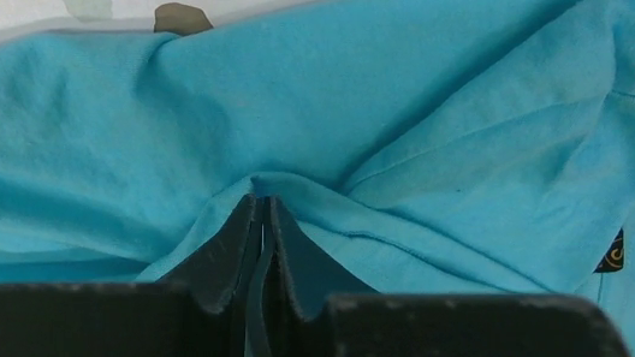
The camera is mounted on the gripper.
The approach-axis offset between the TCP and the turquoise cloth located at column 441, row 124 is 0.015 m.
The left/right displacement of the turquoise cloth relative to the tool tip is 0.055 m to the right.
